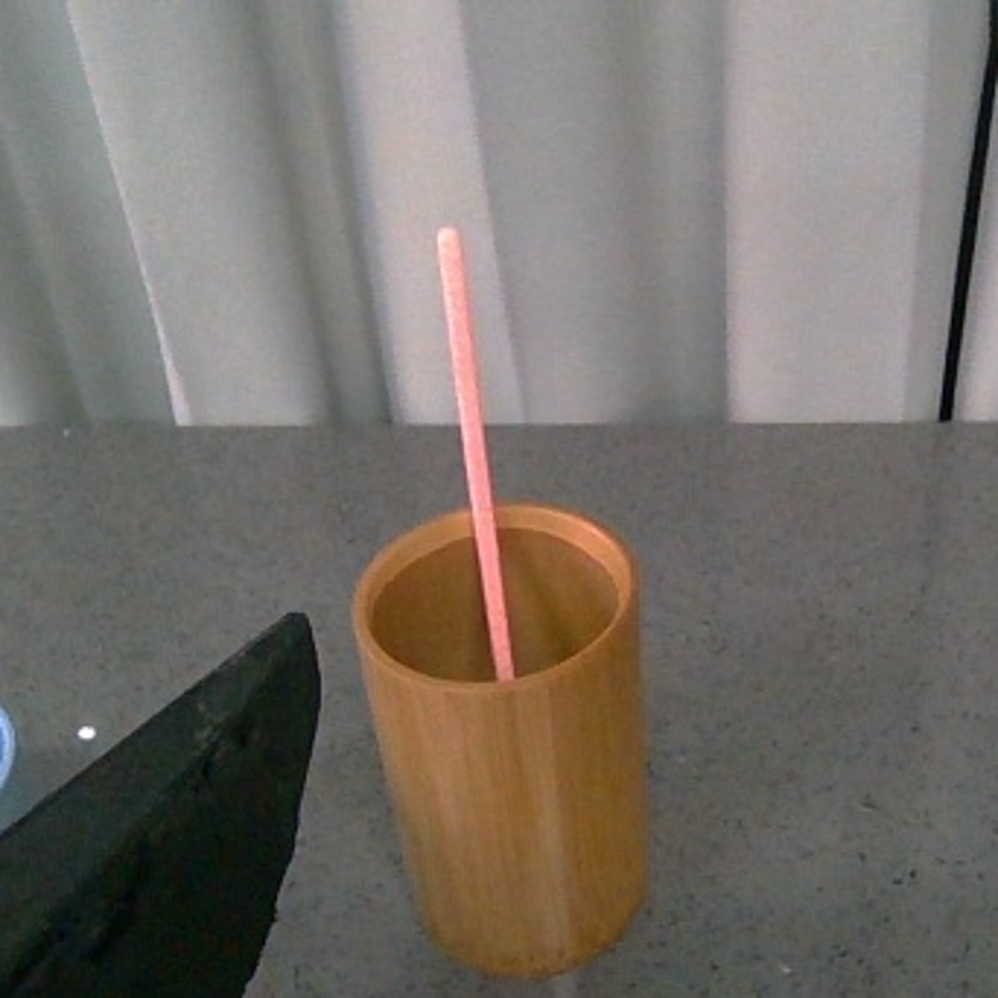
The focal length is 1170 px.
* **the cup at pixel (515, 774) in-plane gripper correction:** 5 cm left / 18 cm down.
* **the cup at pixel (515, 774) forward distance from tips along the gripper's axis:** 14 cm.
